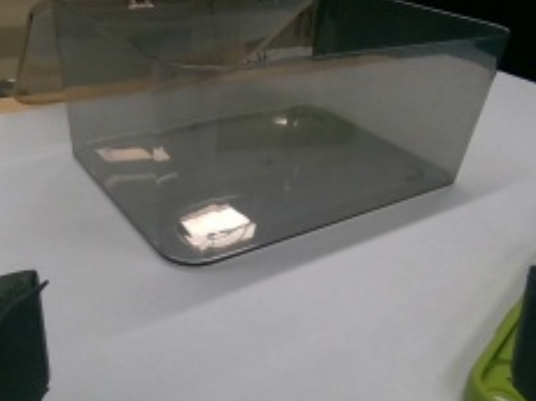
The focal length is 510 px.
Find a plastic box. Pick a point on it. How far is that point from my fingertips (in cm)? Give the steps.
Where the fingertips would meet: at (270, 292), depth ≈ 11.4 cm
Plastic box: at (276, 103), depth ≈ 22.0 cm
Forward = object depth − fingertip depth = 22.0 − 11.4 = 10.6 cm
Right of the fingertips ≈ 1.2 cm
Down from the fingertips ≈ -7.5 cm
Distance = √(forward² + right² + down²) = √(10.6² + 1.2² + (-7.5)²) = 13.0 cm
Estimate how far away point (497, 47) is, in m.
0.290
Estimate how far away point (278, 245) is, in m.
0.273
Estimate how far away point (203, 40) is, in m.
0.374
